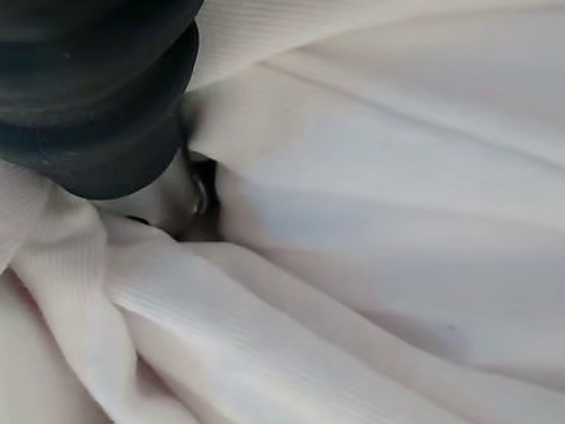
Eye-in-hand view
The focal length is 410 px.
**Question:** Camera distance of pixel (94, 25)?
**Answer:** About 6.1 cm.

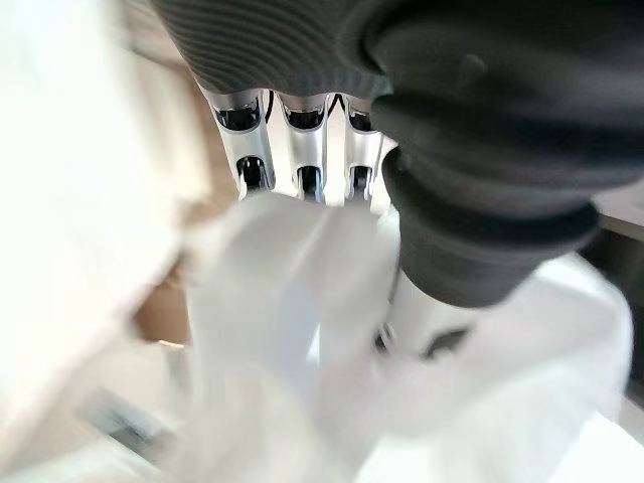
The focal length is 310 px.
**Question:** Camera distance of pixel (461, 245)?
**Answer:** About 7.2 cm.

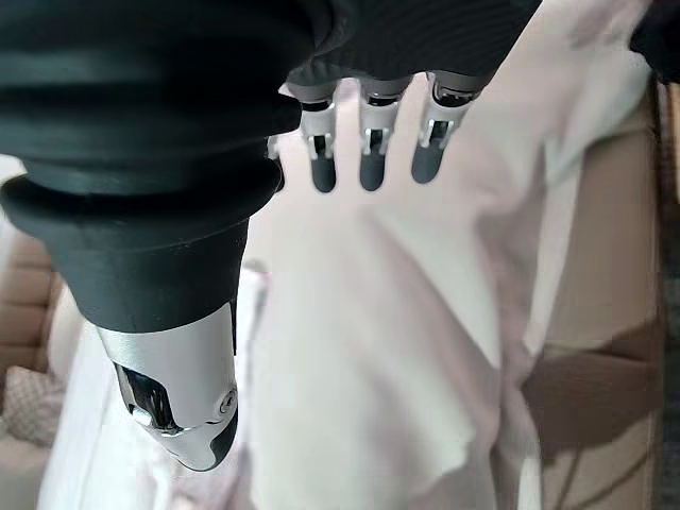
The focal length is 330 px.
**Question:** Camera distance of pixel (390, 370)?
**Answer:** About 28.2 cm.

